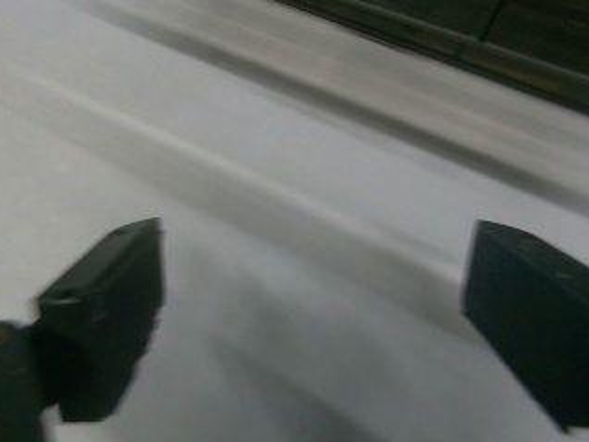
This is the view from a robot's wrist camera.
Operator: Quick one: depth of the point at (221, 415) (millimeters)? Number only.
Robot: 112
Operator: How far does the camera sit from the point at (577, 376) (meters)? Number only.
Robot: 0.067
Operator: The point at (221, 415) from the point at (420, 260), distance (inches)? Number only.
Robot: 3.2
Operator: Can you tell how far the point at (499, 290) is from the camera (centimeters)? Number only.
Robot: 8.6
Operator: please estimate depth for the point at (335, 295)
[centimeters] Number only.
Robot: 13.2
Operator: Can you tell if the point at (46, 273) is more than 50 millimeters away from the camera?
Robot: Yes.
